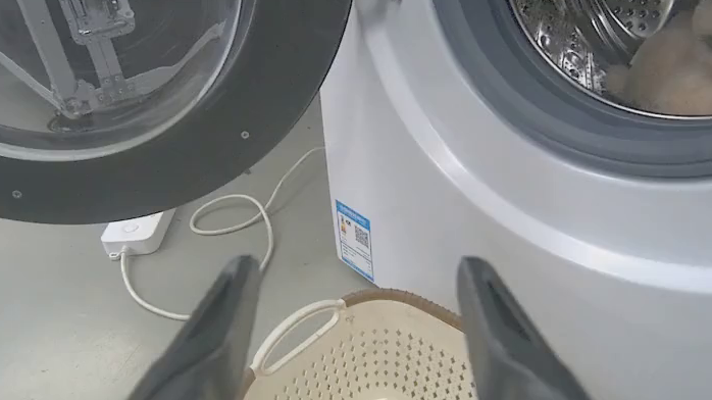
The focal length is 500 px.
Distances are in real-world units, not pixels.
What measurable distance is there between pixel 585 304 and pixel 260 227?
0.582 m

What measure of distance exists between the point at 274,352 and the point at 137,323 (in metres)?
0.220

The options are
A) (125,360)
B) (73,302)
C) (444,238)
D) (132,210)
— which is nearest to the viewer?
(132,210)

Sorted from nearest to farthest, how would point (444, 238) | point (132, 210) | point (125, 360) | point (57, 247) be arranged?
1. point (132, 210)
2. point (444, 238)
3. point (125, 360)
4. point (57, 247)

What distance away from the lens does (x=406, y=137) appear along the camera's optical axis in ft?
1.688

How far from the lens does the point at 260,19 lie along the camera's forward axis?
42.7 centimetres

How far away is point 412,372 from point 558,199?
0.826 feet

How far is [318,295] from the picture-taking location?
0.725m

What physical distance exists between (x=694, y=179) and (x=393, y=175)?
11.21 inches

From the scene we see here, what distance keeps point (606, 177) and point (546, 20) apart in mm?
361

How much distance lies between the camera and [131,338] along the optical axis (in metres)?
0.683

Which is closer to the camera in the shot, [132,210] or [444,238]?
[132,210]

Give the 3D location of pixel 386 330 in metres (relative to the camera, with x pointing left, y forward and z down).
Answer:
(-0.032, 0.530, 0.141)

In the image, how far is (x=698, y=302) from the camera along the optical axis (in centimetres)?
35.0

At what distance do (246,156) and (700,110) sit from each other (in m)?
0.414

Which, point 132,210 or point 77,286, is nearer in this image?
point 132,210

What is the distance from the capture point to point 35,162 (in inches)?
16.20

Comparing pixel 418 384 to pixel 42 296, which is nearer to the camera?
pixel 418 384

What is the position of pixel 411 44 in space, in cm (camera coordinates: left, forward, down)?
(-5.2, 48.6, -14.6)

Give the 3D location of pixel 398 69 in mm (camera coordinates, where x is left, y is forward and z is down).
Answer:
(-41, 508, -128)

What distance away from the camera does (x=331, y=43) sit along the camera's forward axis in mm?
464

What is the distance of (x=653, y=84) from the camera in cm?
51.6

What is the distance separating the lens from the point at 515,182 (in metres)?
0.456
